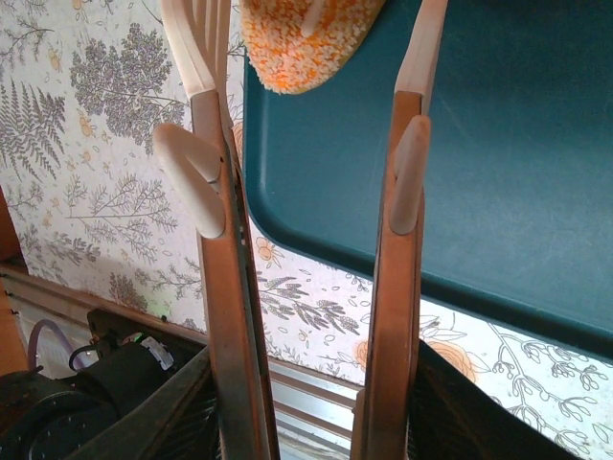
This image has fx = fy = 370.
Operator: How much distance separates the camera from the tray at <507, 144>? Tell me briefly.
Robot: Close to 16 cm.
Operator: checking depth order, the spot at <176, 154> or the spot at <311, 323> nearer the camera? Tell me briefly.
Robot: the spot at <176, 154>
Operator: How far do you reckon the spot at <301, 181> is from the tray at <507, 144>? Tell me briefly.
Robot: Somewhere around 11 cm.
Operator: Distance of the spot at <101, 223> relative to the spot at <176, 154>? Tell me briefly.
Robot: Best guess: 33 cm.
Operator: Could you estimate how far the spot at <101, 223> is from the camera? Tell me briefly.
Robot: I'd estimate 35 cm.
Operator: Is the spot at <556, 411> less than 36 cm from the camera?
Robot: yes
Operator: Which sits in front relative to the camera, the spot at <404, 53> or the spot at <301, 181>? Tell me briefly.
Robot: Looks like the spot at <404, 53>.
